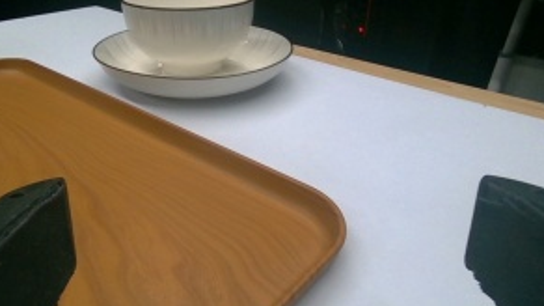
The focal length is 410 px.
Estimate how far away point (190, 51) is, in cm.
33.1
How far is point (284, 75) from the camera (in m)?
0.394
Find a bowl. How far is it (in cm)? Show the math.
Pixel: (187, 19)
Edges: (129, 30), (248, 30)
Span in the image = 248 − 129 = 119 px
Actual span ≈ 10.0 cm
Distance = focal length × actual span / span in the image = 410 × 10.0 / 119 = 34.5 cm
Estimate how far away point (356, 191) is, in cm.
23.2
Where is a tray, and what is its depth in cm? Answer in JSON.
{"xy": [207, 236], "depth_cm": 19.5}
